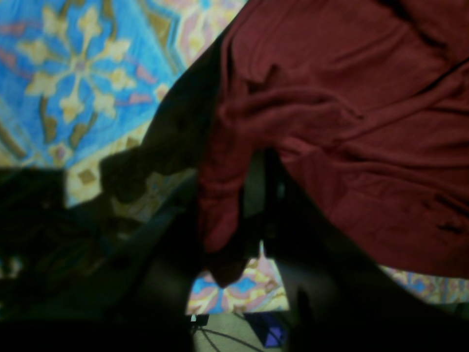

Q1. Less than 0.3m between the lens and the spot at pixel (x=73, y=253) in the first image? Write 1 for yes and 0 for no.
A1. 1

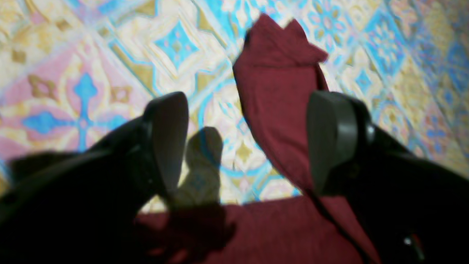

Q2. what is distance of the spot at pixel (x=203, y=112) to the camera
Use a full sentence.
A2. The spot at pixel (x=203, y=112) lies at roughly 0.214m from the camera.

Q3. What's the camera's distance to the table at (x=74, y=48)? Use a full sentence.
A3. The table at (x=74, y=48) sits 0.175m from the camera.

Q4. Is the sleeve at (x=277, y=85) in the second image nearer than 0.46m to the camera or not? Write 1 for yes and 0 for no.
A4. 1

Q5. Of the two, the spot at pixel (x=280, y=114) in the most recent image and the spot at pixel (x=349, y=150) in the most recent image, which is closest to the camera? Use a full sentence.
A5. Of the spot at pixel (x=280, y=114) in the most recent image and the spot at pixel (x=349, y=150) in the most recent image, the lower depth value goes to the spot at pixel (x=349, y=150) in the most recent image.

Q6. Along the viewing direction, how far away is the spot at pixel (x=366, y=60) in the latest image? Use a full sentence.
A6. The spot at pixel (x=366, y=60) in the latest image has a depth from the camera of 0.321m.

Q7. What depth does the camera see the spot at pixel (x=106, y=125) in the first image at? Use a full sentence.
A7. The photo places the spot at pixel (x=106, y=125) in the first image at a depth of 0.166m.

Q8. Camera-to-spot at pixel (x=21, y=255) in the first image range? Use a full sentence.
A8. The photo places the spot at pixel (x=21, y=255) in the first image at a depth of 0.156m.

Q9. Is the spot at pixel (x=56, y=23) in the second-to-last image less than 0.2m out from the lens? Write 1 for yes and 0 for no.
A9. 1

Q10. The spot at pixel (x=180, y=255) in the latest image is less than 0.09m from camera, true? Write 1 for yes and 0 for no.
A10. 0

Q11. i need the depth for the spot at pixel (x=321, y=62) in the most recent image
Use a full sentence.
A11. The depth of the spot at pixel (x=321, y=62) in the most recent image is 0.276m.

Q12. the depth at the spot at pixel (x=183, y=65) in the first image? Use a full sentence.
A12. From where the picture was taken, the spot at pixel (x=183, y=65) in the first image is about 0.180m away.

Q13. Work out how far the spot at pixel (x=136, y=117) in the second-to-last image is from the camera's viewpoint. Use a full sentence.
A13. The z-distance from the camera to the spot at pixel (x=136, y=117) in the second-to-last image is 0.172m.

